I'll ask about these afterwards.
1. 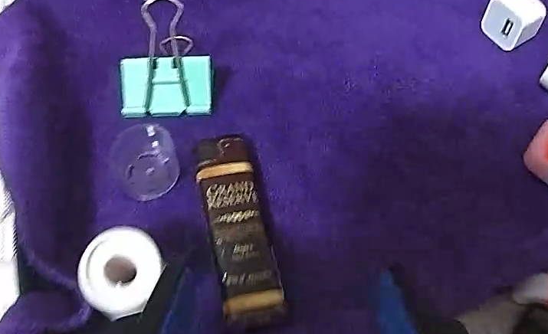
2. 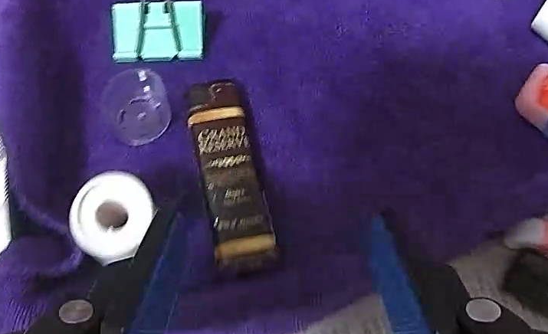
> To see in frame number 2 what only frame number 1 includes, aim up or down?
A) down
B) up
B) up
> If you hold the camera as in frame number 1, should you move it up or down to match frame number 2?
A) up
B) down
B) down
